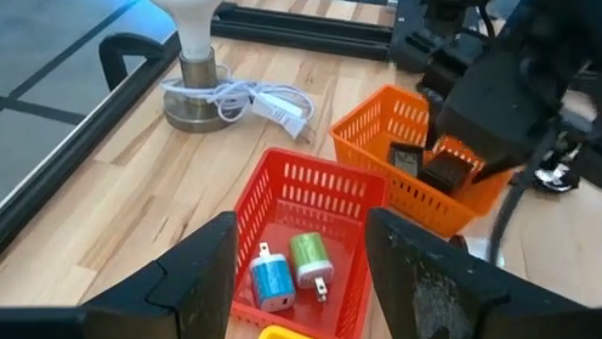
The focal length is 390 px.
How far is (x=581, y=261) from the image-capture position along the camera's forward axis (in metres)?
0.361

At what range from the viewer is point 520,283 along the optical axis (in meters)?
0.069

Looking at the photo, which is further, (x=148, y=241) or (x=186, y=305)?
(x=148, y=241)

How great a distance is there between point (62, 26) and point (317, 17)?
2313mm

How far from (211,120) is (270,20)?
0.257m

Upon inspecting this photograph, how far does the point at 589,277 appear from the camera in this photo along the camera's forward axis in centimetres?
35.1

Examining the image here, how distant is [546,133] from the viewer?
0.780 ft

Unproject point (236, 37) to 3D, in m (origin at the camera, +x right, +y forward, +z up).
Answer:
(-0.102, 0.603, 0.207)

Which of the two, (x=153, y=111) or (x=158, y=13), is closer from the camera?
(x=153, y=111)

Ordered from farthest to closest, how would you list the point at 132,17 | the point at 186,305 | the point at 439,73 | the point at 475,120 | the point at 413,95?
1. the point at 132,17
2. the point at 413,95
3. the point at 439,73
4. the point at 475,120
5. the point at 186,305

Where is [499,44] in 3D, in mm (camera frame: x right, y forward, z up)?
(125, 256, 79)

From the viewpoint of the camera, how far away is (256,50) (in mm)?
584

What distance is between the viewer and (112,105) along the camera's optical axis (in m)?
0.462

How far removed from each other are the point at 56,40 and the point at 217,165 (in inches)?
90.60

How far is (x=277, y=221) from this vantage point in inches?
14.55

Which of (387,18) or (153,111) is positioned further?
(387,18)

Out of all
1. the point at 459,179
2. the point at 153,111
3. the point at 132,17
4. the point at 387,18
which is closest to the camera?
the point at 459,179

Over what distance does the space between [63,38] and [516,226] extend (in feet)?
8.292

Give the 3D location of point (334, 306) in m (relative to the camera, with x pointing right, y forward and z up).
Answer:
(0.025, 0.315, -0.108)

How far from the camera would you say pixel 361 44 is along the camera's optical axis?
1.874 ft

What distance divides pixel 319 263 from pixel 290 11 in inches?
19.56

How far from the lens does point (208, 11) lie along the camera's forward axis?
0.368 meters

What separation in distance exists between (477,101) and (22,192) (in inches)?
15.64
